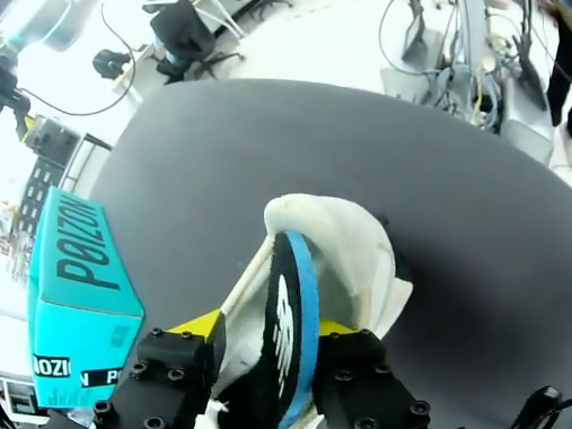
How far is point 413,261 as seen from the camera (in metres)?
0.162

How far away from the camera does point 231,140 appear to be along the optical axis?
30.4 cm

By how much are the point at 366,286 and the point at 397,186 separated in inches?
4.70

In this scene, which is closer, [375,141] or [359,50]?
[375,141]

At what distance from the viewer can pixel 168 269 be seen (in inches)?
10.92

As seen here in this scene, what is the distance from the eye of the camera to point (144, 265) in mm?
305

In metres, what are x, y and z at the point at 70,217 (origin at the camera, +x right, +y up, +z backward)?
(-0.415, -0.001, -0.321)

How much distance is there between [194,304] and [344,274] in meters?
0.202

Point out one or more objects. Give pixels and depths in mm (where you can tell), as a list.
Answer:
- black insole (292, 318)
- shoe (353, 237): 105 mm

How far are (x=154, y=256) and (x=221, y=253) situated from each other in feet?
0.438

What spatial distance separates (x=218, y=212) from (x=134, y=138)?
0.451m

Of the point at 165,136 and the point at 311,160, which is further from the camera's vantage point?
the point at 165,136

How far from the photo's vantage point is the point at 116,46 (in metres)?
1.671

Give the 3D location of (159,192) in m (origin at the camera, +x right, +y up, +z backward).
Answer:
(-0.205, 0.038, -0.349)

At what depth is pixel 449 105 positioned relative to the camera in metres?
0.753

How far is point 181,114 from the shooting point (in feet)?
1.368

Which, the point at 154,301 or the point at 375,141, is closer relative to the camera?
the point at 375,141

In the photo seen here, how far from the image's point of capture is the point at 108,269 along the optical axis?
0.966 feet
